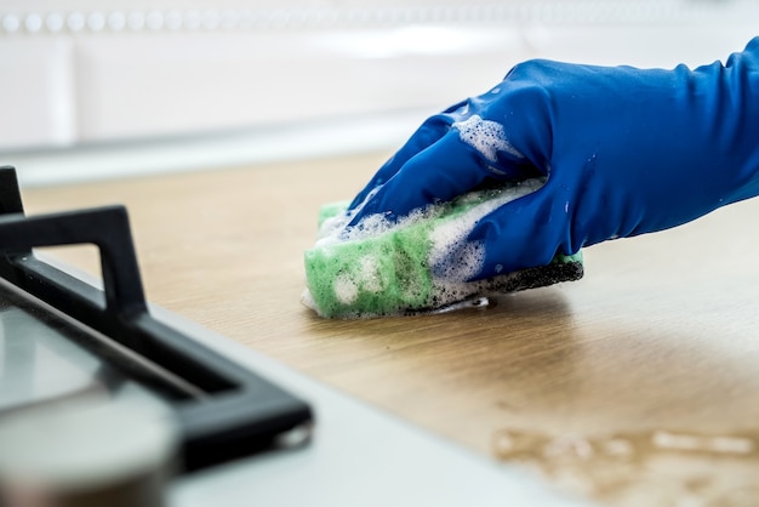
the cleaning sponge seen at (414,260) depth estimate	20 inches.
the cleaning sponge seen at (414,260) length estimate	4 inches.
